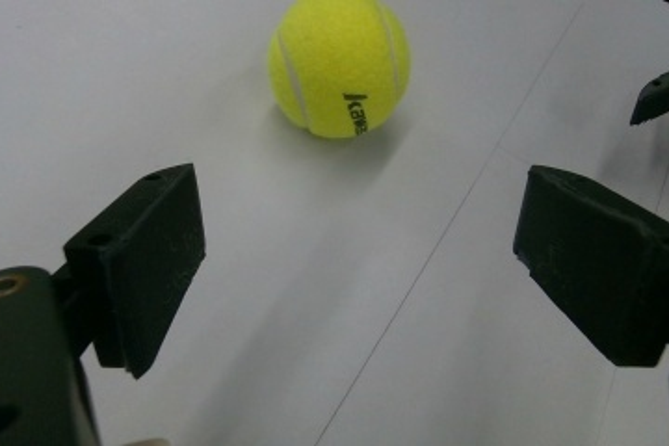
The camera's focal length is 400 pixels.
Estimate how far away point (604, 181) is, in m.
0.228
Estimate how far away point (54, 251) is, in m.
0.163
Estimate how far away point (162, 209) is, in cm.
8.3
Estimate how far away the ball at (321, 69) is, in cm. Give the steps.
Actual size ≈ 6.3 cm
Opposite edges: (268, 69), (409, 69)
Size in pixels = 409 - 268 = 141 px
Distance = focal length * actual size / size in pixels = 400 * 6.3 / 141 = 17.9 cm
